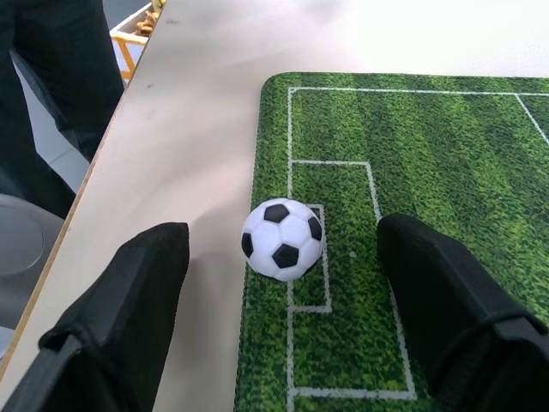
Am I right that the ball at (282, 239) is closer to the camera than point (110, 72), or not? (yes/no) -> Yes.
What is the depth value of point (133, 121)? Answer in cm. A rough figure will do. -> Around 15 centimetres.
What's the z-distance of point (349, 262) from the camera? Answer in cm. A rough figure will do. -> About 10 centimetres from the camera.
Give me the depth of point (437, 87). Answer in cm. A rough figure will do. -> 16 centimetres or so.
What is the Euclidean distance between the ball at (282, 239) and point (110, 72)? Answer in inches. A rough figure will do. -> Just about 30 inches.
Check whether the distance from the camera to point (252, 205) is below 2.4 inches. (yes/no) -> No.
